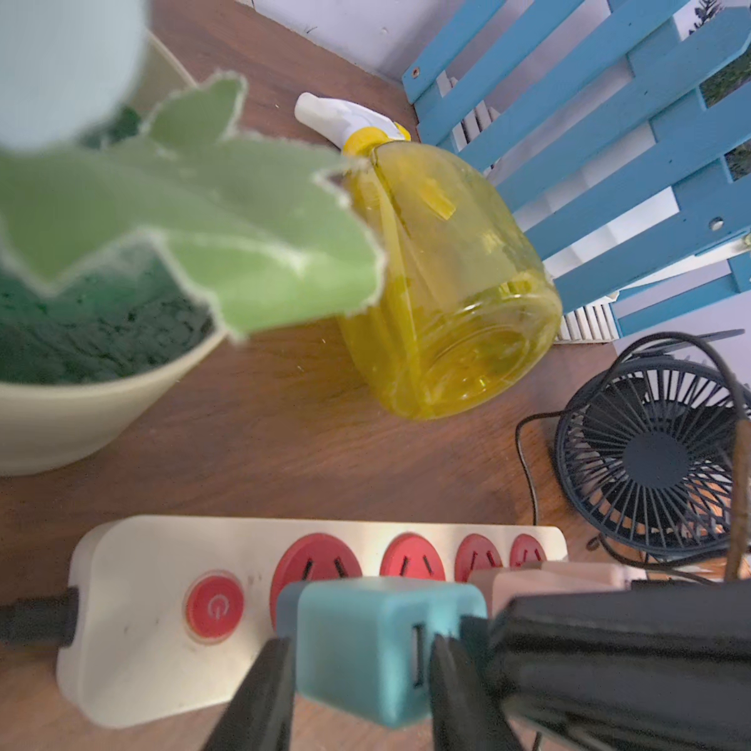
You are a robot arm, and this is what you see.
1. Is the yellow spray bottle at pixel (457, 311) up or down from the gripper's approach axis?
up
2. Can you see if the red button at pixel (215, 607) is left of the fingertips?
yes
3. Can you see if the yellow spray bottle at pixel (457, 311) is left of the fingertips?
no
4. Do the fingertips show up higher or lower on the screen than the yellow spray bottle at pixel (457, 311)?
lower
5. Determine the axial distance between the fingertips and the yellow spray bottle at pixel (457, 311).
4.2 in
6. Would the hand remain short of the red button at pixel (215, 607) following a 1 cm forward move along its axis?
yes
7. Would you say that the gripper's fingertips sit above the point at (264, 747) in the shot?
yes
